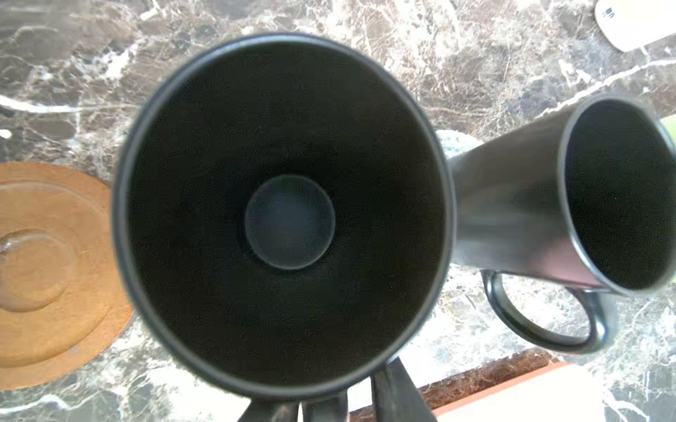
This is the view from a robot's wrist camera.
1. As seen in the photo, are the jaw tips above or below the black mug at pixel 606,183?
below
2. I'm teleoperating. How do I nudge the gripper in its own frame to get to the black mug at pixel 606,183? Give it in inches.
5.9 in right, 1.7 in up and 2.3 in forward
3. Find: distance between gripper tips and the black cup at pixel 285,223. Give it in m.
approximately 0.075 m
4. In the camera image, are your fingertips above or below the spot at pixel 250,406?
above
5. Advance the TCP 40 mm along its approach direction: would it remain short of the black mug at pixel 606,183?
yep
